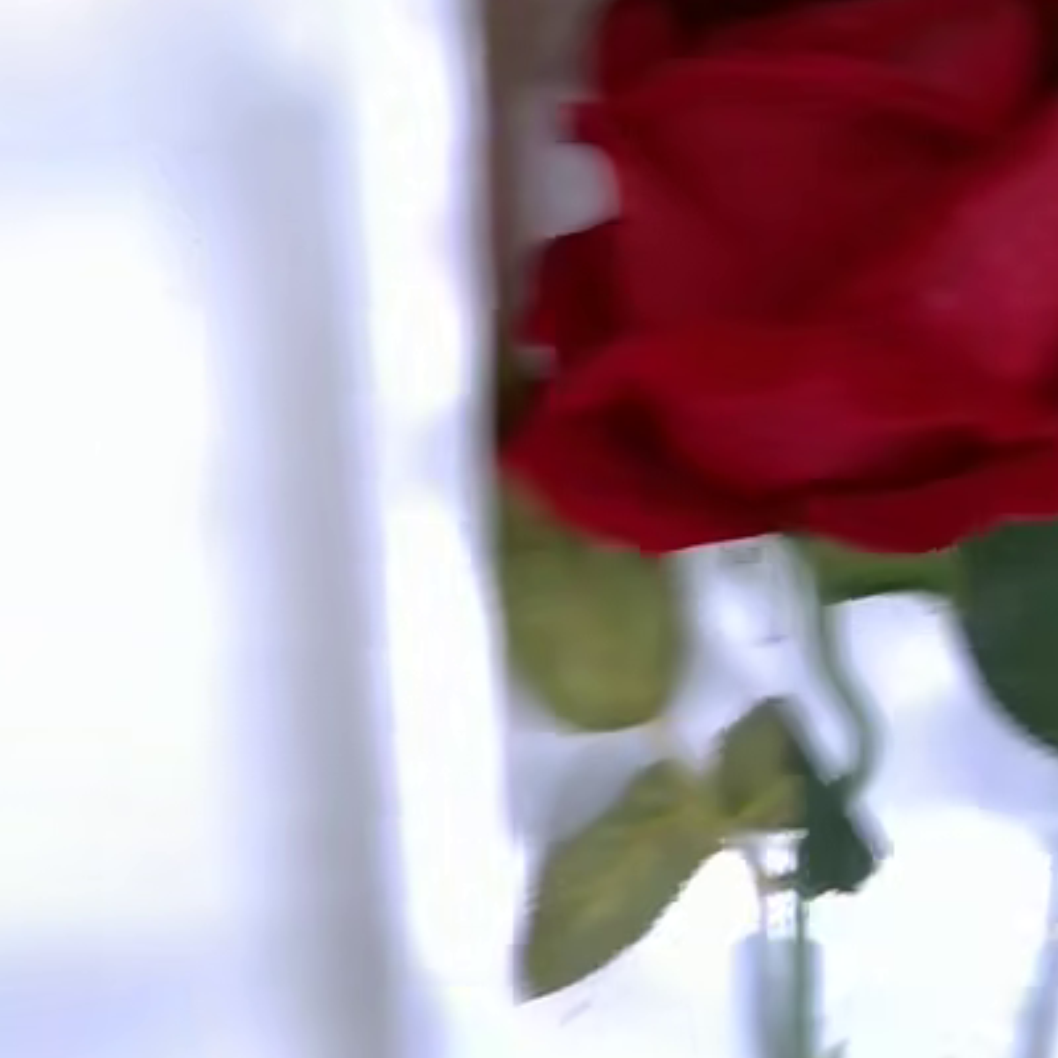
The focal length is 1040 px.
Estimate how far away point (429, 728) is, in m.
0.205
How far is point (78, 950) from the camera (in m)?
0.215
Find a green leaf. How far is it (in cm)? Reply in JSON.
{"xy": [593, 897], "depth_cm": 22.0}
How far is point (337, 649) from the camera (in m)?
0.198
